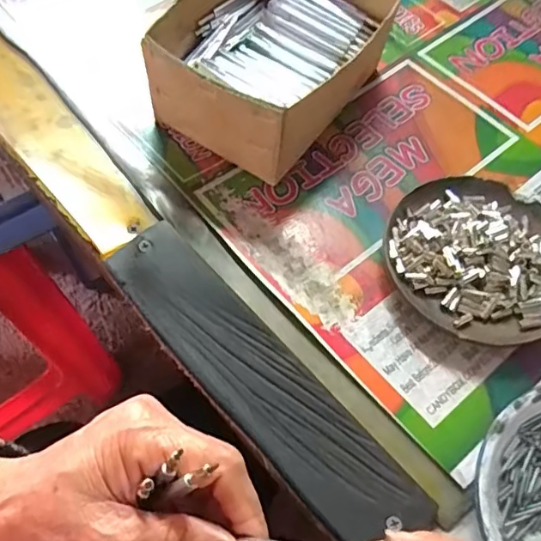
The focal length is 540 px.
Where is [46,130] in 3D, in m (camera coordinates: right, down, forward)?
(-0.162, -0.101, 0.382)

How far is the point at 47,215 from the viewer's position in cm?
49.3

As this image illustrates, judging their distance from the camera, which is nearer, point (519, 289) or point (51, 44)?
point (519, 289)

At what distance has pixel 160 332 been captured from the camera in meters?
0.315

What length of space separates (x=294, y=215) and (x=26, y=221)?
0.879ft

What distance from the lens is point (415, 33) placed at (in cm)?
46.5

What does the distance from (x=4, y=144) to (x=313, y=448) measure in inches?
11.60

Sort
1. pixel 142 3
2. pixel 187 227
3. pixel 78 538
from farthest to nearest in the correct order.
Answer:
pixel 142 3, pixel 187 227, pixel 78 538

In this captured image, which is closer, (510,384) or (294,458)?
(294,458)

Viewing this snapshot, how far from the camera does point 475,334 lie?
0.323 metres

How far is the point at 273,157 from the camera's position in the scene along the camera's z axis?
357 millimetres

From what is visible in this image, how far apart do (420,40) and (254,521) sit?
0.401 metres

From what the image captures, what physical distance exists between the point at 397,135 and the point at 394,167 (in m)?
0.031

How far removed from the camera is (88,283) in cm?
97.2

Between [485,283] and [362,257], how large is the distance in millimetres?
73

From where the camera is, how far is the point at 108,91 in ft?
1.903

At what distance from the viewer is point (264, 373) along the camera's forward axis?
30.7cm

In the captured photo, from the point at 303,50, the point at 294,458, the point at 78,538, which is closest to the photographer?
the point at 78,538

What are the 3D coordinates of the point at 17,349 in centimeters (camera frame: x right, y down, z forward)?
(-48.4, 15.2, 99.8)

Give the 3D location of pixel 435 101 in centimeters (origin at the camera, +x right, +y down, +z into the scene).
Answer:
(12.5, -12.9, 43.0)

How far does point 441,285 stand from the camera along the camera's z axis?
13.19 inches

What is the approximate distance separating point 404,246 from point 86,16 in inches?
14.65
